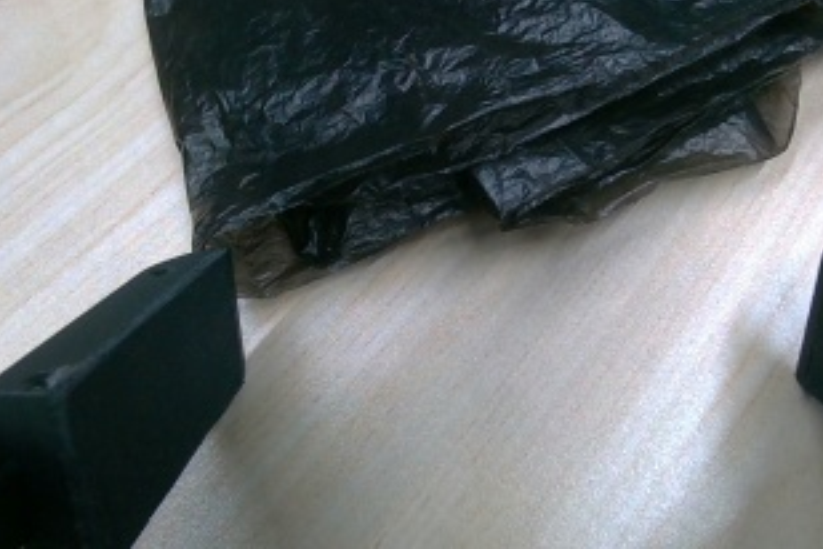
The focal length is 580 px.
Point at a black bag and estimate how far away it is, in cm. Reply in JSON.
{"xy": [464, 70], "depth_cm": 9.5}
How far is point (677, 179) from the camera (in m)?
0.118
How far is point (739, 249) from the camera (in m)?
0.111
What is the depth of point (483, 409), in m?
0.098
